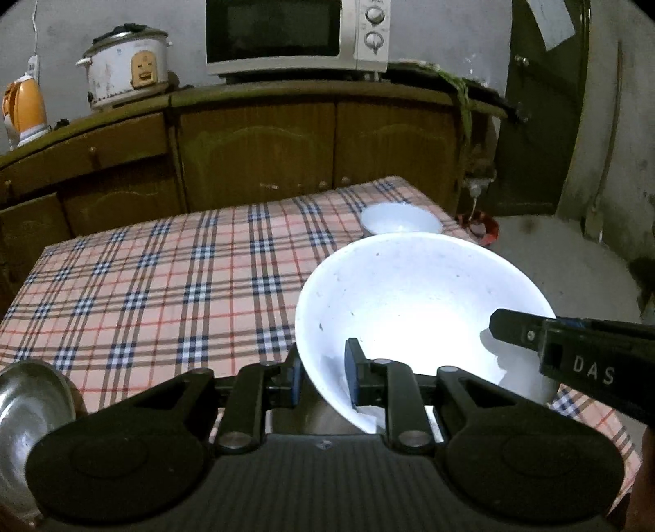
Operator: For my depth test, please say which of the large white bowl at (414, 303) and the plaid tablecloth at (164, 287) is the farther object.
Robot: The plaid tablecloth
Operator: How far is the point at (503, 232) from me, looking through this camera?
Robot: About 1500 mm
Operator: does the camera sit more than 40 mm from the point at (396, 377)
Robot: Yes
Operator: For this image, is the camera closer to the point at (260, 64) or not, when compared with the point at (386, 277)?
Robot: No
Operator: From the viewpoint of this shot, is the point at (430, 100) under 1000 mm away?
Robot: Yes
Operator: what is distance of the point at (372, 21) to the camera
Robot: About 553 mm
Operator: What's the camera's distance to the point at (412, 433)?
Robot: About 62 mm
